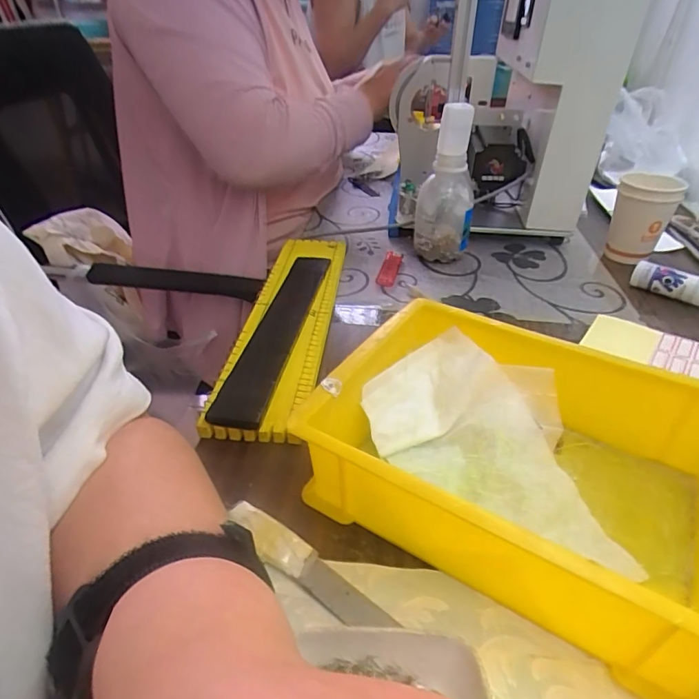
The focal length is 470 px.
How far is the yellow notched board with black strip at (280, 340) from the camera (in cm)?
48.5
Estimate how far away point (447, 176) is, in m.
0.54
